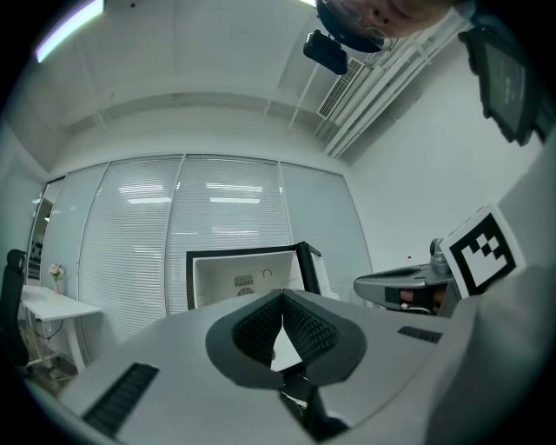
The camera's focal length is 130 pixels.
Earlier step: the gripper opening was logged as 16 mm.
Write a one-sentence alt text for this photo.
A fisheye view past dark gripper fingers shows a white room with glass partitions and a white box with dark edges.
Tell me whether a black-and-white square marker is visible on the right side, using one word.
Yes
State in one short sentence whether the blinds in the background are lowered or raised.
The blinds are lowered.
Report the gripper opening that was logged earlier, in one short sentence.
The gripper opening was logged as 16 mm.
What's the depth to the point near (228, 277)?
Roughly 0.55m
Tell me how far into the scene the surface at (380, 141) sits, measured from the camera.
Roughly 1.47m
